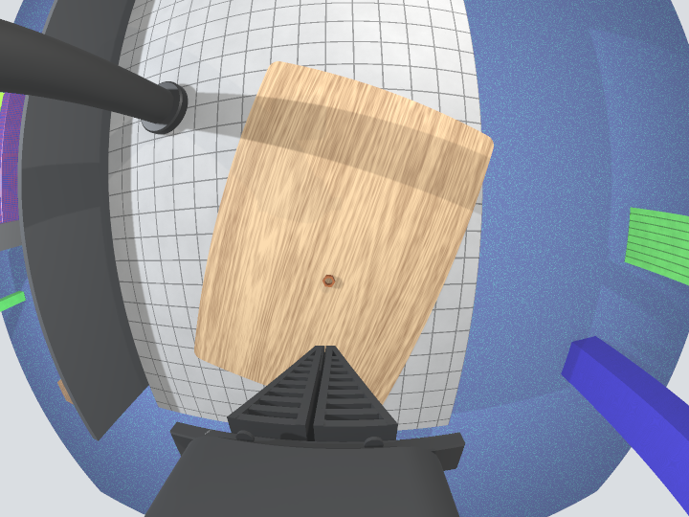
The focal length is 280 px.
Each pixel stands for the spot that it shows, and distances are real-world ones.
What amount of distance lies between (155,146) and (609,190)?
2.228m

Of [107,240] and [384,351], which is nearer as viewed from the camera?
[384,351]

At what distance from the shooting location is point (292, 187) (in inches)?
15.00

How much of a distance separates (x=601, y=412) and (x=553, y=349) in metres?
0.576

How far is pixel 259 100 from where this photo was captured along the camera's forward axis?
0.352 m

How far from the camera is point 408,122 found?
1.173ft

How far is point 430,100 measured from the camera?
1.146ft

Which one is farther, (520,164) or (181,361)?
(520,164)

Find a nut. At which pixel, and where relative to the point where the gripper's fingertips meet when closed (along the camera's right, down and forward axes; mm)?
[328, 284], offset (-14, -9, 274)

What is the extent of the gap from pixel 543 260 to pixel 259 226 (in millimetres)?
1564

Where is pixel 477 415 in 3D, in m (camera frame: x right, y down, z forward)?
(0.912, 1.083, 1.566)

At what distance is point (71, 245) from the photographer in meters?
0.361

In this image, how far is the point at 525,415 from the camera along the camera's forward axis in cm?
158.6

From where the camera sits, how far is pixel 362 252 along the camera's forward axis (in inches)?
15.75

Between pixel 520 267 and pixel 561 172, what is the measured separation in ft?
2.012

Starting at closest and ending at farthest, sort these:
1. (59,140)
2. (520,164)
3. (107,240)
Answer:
(59,140) → (107,240) → (520,164)

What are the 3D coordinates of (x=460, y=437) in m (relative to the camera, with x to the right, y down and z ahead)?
(0.033, 0.051, 0.064)

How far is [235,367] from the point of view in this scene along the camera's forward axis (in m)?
0.449
